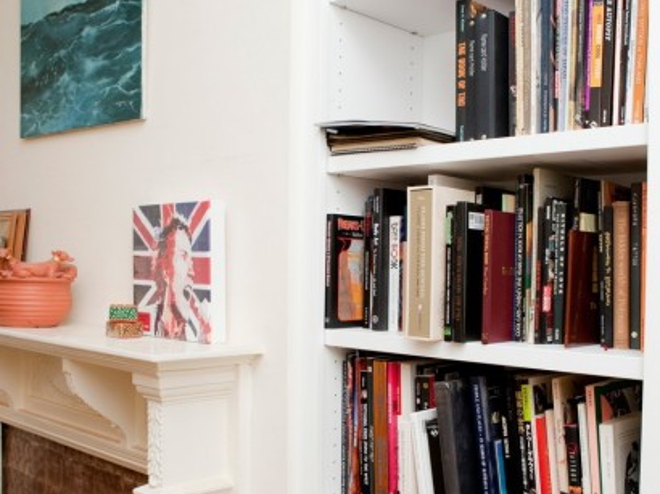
Prompt: What does the dark brown book at (498, 275) measure lengthwise?
Response: 0.20 meters.

Prompt: What distance separates the dark brown book at (498, 275) from the camera?
Response: 1.82 meters.

Prompt: Give me the direct distance from the dark brown book at (498, 275) to the hardcover book at (461, 470).
Response: 0.31 meters.

